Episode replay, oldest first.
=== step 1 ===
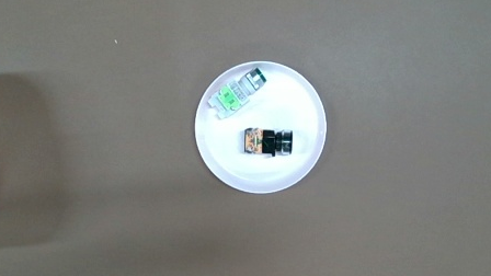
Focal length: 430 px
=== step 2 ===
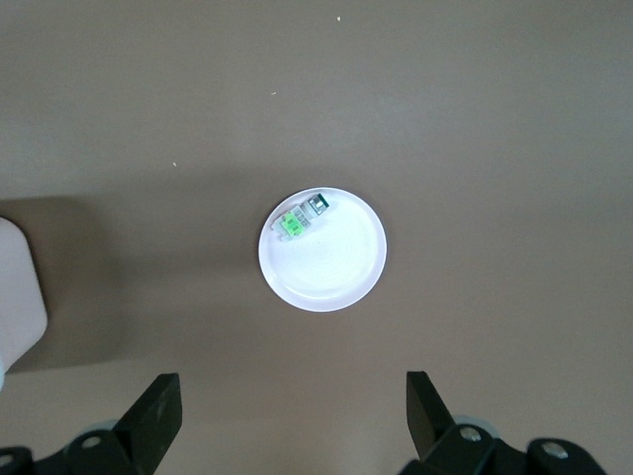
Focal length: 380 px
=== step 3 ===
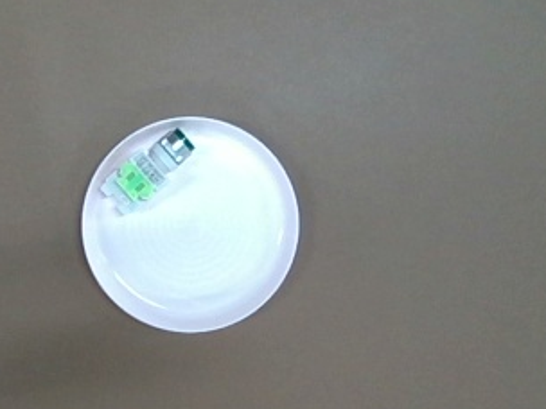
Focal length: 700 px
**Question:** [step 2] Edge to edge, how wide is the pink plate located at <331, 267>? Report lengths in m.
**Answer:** roughly 0.186 m

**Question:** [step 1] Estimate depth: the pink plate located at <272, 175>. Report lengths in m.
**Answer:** roughly 0.620 m

